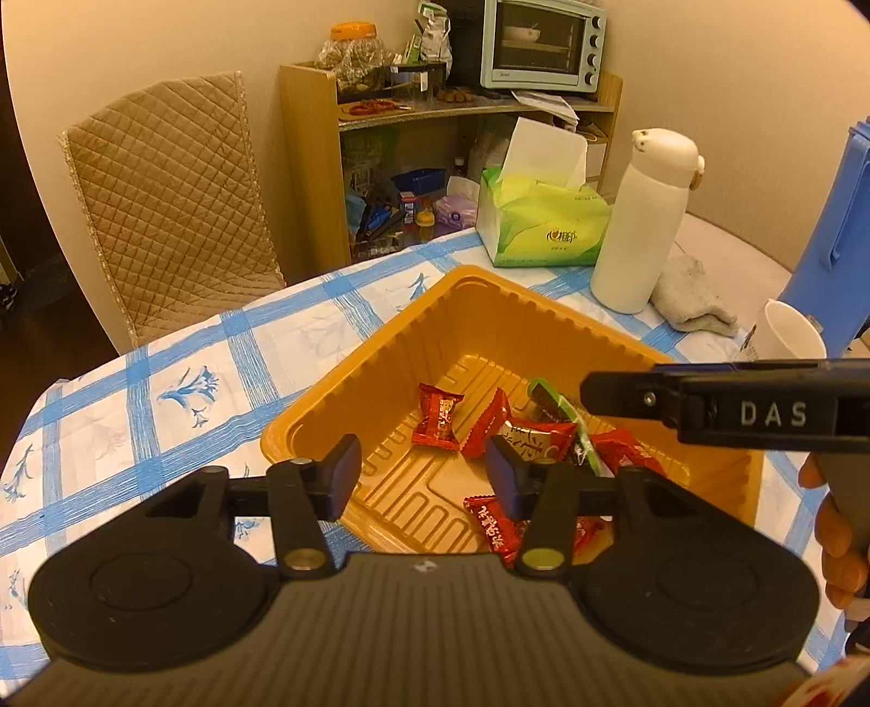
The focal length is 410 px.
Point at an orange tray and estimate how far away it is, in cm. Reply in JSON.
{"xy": [478, 332], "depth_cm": 33.8}
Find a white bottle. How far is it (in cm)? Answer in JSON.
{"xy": [666, 160], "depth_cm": 27.7}
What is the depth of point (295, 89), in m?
0.792
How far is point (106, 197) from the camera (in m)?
0.643
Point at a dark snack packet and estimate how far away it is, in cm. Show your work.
Pixel: (433, 430)
Endpoints: (434, 446), (443, 390)
Apparent size = sqrt((443 - 434)^2 + (446 - 390)^2) = 57 px
Real size: about 4.1 cm
Depth = focal length * real size / apparent size = 410 * 4.1 / 57 = 29.5 cm
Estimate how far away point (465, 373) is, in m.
0.334
